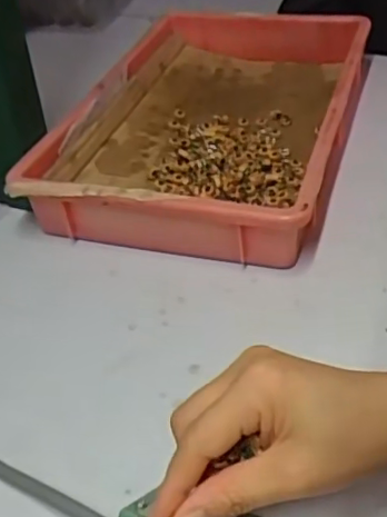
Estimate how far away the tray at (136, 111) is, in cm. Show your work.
Endpoints: (8, 172), (337, 172)
Actual size ~ 31.7 cm
Size in pixels = 337 - 8 = 329 px
Focal length ~ 650 px
Depth = focal length * actual size / size in pixels = 650 * 31.7 / 329 = 62.6 cm
